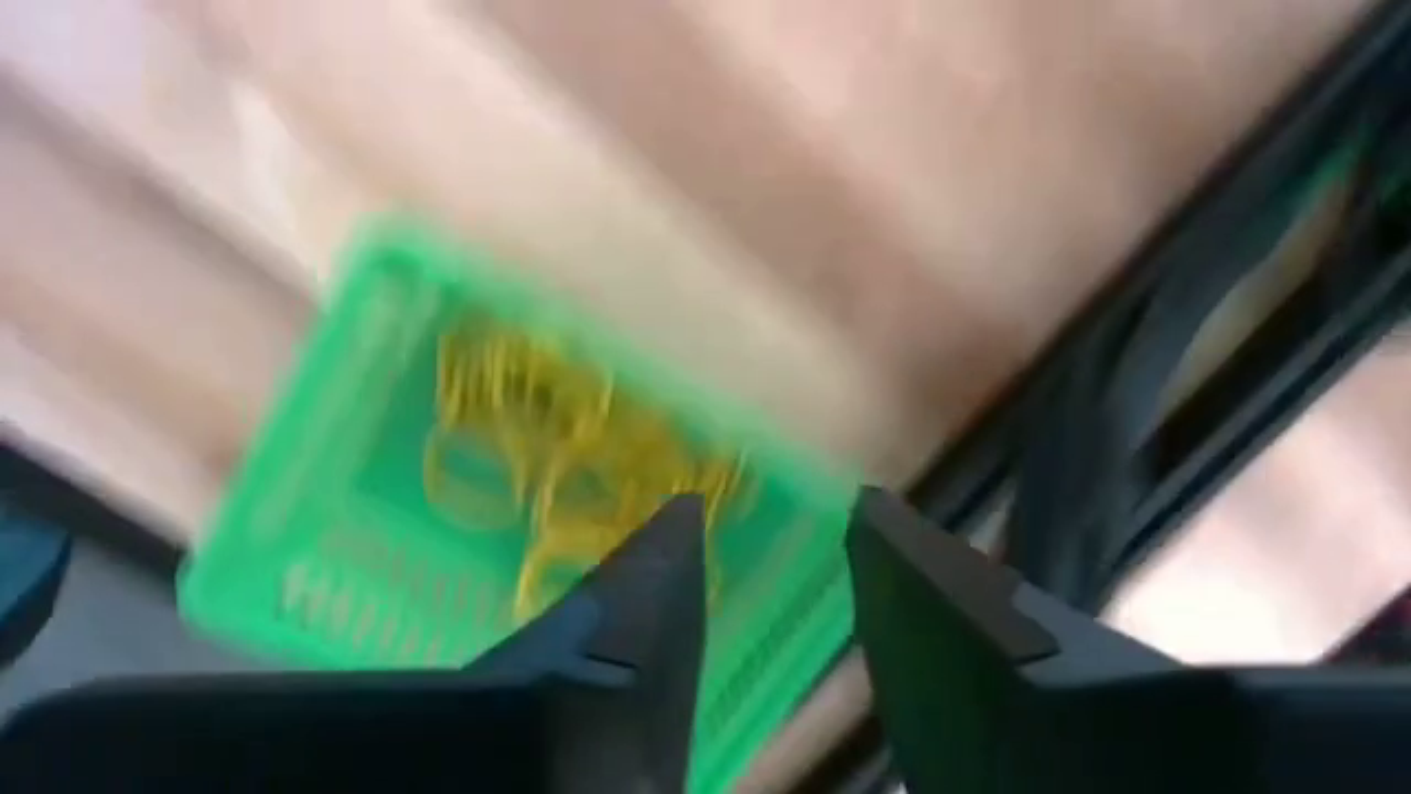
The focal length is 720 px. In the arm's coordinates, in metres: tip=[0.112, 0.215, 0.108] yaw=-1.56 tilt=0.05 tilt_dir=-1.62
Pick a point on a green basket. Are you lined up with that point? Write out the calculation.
Green basket: pixel (340, 574)
Spot straight below the gripper: (734, 317)
Error right in the image ~ -0.115 m
Error up in the image ~ -0.065 m
Image right, in the arm's axes = (cos(yaw), sin(yaw)) = (cos(-1.56), sin(-1.56)) = (0.011, -1.000)
Image up, in the arm's axes = (-sin(yaw), cos(yaw)) = (1.000, 0.011)
Move = error right * image right + error up * image up = -0.115 * (0.011, -1.000) + (-0.065) * (1.000, 0.011) = (-0.066, 0.114) m
Goal = tip + move = (0.112, 0.215) + (-0.066, 0.114) = (0.046, 0.329) m
Length of the move = sqrt((-0.066)**2 + 0.114**2) = 0.132 m
Lined up (within 0.02 m)? 0.132 >= 0.02, so no
